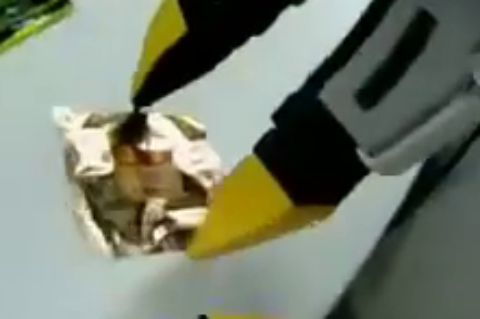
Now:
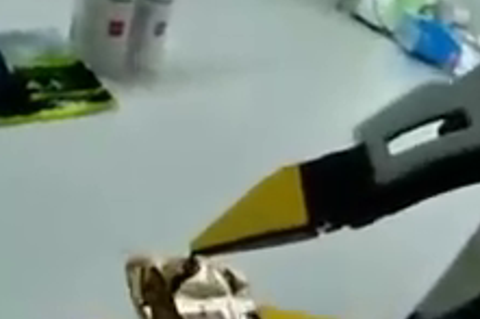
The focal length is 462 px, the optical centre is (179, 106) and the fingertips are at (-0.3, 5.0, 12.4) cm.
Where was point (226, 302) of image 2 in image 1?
[176, 141]
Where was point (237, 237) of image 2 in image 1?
[149, 71]
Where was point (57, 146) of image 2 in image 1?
[27, 65]
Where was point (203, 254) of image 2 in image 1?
[144, 105]
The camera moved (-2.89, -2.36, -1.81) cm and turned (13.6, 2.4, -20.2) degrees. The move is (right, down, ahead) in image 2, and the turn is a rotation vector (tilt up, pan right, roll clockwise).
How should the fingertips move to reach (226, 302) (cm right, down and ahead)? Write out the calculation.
In image 1: (176, 141)
Lens distortion: large, but it has little effect on this depth
Corrected for the turn = (176, 141) rotated by (-13.6, -2.4, 20.2) degrees = (124, 246)
Disparity in x = 124 - 226 = -102 px
Pixels from centre = 124 - 179 = -55 px
Depth = (focal length * move right - pixels from centre * move ahead) / disparity = (462 * (-2.89) - (-55) * (-1.81)) / (-102) = (-1335.18 - 99.55) / (-102) = -1434.73 / (-102) = 14.1 cm
Right of the camera ~ 1.5 cm
Down from the camera ~ 6.4 cm
From the fingertips = (right, down, depth) - fingertips = (1.5, 6.4, 14.1) - (-0.3, 5.0, 12.4) = (1.8, 1.4, 1.7) cm
Would closing now pinch that exact spot? no
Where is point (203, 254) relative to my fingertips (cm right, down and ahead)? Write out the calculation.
In image 1: (144, 105)
Lens distortion: small
Corrected for the turn = (144, 105) rotated by (-13.6, -2.4, 20.2) degrees = (107, 199)
Disparity in x = 107 - 203 = -96 px
Pixels from centre = 107 - 179 = -72 px
Depth = (focal length * move right - pixels from centre * move ahead) / disparity = (462 * (-2.89) - (-72) * (-1.81)) / (-96) = (-1335.18 - 130.32) / (-96) = -1465.5 / (-96) = 15.3 cm
Right of the camera ~ 0.8 cm
Down from the camera ~ 5.1 cm
From the fingertips = (right, down, depth) - fingertips = (0.8, 5.1, 15.3) - (-0.3, 5.0, 12.4) = (1.1, 0.1, 2.9) cm
Would closing now pinch that exact spot? no
